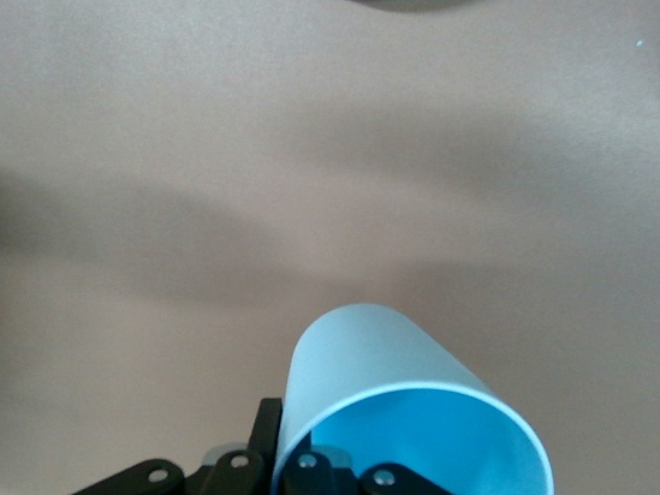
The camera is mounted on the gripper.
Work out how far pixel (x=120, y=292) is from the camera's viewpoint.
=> ~11.9 in.
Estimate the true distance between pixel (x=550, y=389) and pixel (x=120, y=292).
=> ~11.8 in.
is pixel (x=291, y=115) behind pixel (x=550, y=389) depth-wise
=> No.
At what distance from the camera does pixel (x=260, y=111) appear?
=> ~10.3 in.
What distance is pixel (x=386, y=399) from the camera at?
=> ~8.3 in.
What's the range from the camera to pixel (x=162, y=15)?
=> ~9.7 in.
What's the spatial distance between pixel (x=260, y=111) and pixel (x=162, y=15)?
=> ~2.7 in.
